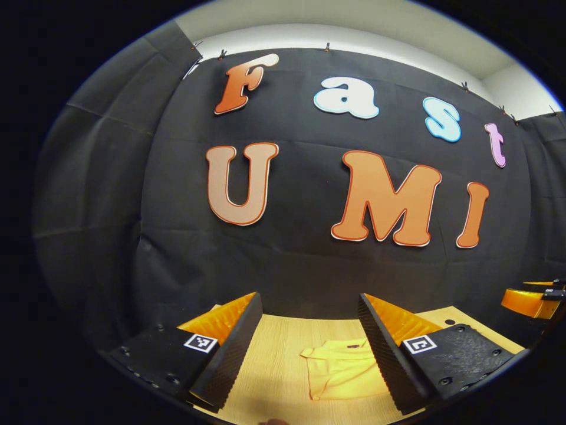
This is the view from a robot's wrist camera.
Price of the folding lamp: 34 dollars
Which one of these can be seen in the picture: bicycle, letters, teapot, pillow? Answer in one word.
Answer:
Letters
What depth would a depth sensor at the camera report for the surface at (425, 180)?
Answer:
~50.3 centimetres.
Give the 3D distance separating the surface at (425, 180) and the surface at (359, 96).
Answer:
~43.1 centimetres.
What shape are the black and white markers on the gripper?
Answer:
The markers are square.
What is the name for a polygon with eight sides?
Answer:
A polygon with eight sides is called an octagon.
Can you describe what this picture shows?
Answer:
A wide-angle view past two gripper fingers shows a yellow cloth item on a wooden table, with large letters on a black fabric backdrop behind it.
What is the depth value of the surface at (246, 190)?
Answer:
~67.0 centimetres.
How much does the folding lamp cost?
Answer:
34 dollars
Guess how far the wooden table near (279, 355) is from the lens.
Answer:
~41.3 centimetres.
